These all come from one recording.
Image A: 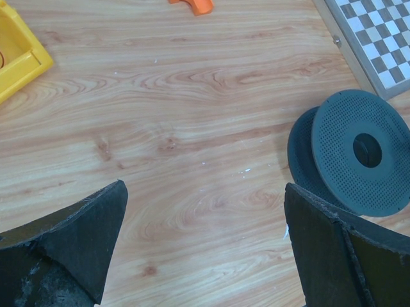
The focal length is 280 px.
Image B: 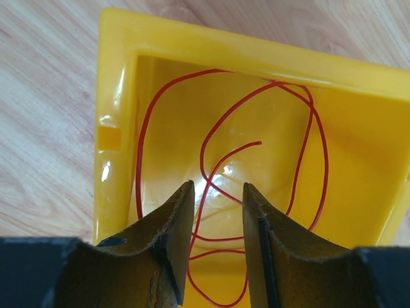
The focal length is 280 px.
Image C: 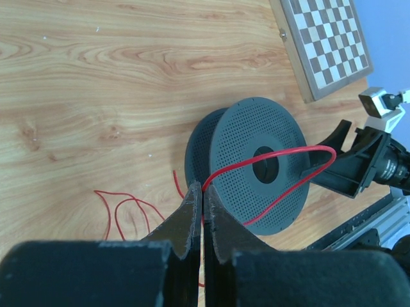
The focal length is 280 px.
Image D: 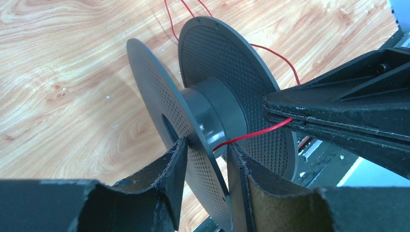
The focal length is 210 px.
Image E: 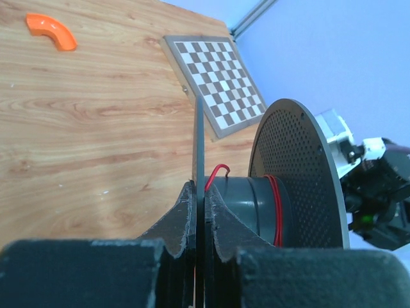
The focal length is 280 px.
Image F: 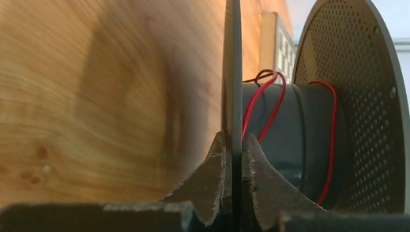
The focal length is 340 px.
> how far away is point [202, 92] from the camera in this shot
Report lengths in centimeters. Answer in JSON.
{"answer_cm": 31.2}
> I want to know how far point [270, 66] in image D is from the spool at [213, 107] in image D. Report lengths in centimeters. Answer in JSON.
{"answer_cm": 24.8}
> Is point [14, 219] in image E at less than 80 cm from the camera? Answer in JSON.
{"answer": true}
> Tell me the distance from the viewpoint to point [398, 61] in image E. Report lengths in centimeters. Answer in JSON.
{"answer_cm": 70.3}
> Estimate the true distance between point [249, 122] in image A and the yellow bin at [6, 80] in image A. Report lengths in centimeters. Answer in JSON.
{"answer_cm": 33.2}
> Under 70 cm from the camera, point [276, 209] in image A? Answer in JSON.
{"answer": true}
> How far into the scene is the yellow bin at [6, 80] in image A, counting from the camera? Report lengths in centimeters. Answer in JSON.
{"answer_cm": 32.6}
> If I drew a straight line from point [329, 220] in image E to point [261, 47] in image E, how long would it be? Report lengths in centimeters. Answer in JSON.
{"answer_cm": 94.1}
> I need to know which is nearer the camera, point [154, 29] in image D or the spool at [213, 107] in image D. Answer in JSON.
{"answer": "spool at [213, 107] in image D"}
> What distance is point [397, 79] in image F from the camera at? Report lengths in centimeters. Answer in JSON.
{"answer_cm": 13.0}
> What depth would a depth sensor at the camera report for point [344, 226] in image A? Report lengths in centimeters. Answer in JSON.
{"answer_cm": 8.9}
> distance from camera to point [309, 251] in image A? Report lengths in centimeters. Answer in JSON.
{"answer_cm": 11.4}
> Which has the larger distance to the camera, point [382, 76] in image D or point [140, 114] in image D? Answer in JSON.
{"answer": "point [140, 114] in image D"}
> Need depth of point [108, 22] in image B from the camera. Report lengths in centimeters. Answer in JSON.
{"answer_cm": 7.4}
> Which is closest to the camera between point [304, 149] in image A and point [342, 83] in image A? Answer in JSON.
{"answer": "point [304, 149] in image A"}
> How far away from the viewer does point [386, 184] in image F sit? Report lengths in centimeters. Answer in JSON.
{"answer_cm": 13.6}
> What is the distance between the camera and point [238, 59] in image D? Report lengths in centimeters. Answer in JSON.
{"answer_cm": 15.7}
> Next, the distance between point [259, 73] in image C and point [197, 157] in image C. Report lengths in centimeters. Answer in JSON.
{"answer_cm": 23.4}
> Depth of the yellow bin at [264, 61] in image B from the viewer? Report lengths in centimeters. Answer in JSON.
{"answer_cm": 8.2}
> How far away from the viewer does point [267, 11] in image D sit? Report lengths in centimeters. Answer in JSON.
{"answer_cm": 37.6}
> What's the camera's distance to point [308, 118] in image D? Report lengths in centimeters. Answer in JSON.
{"answer_cm": 11.1}
